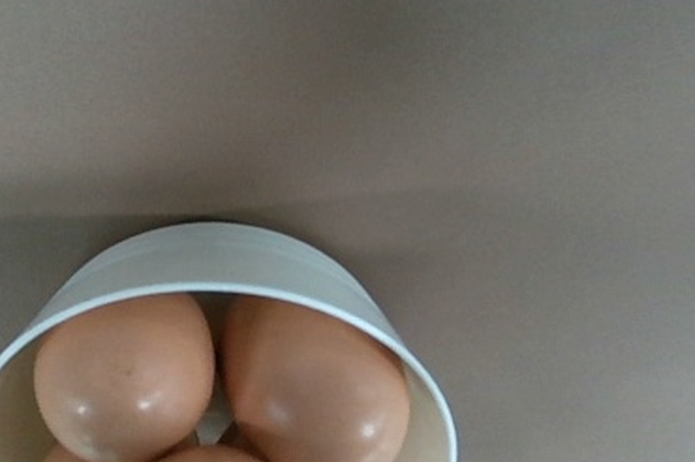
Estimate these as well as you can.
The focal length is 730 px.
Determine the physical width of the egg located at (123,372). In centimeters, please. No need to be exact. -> ~4 cm
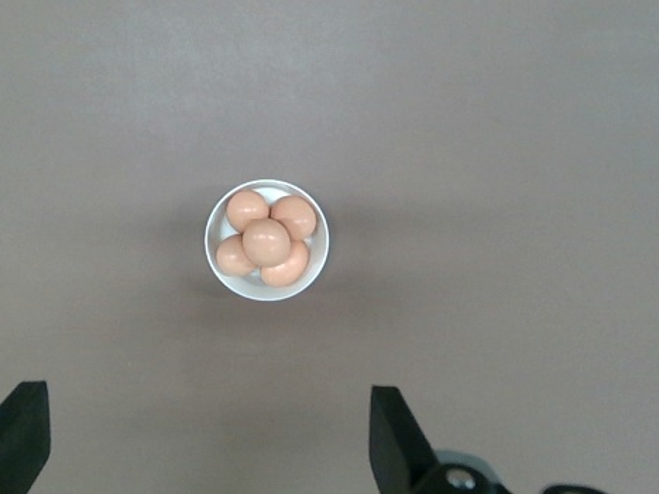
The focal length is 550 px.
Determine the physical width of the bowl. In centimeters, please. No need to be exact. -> ~12 cm
